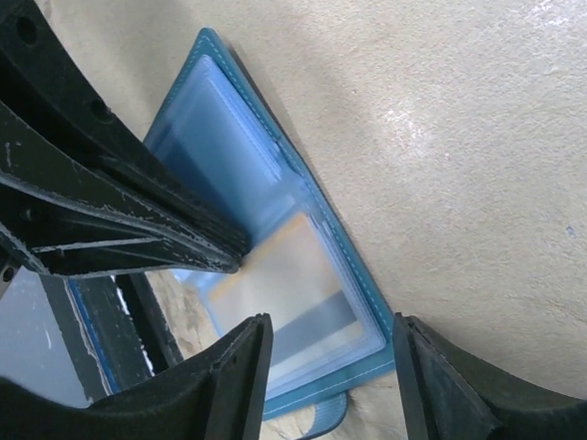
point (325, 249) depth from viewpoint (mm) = 173
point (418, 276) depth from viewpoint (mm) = 151
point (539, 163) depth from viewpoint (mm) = 119
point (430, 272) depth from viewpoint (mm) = 148
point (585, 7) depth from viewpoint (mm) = 106
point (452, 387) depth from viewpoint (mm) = 76
